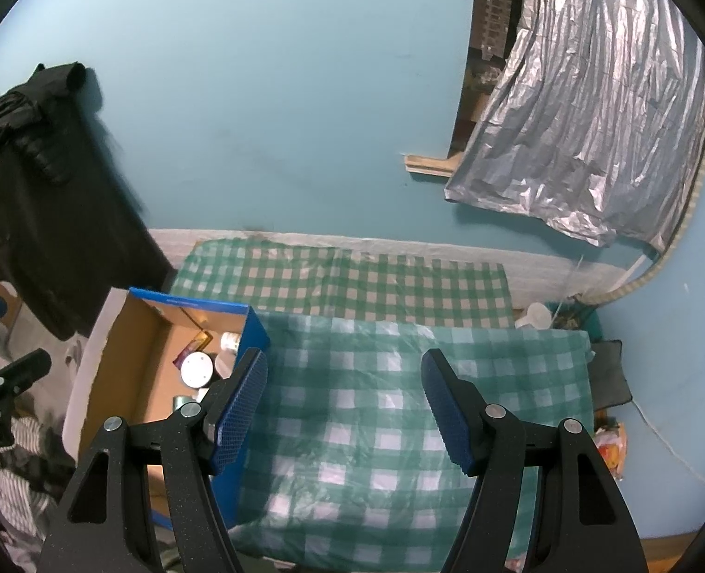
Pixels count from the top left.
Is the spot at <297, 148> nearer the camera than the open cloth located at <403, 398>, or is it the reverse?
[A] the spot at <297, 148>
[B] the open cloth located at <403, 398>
B
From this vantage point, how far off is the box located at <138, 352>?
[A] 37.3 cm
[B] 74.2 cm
A
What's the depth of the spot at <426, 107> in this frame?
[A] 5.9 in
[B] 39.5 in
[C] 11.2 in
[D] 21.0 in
D
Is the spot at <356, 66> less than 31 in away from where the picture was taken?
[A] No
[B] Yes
B
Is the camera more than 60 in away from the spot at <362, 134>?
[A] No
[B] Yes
A
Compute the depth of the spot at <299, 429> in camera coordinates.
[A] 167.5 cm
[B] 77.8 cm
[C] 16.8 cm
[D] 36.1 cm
D
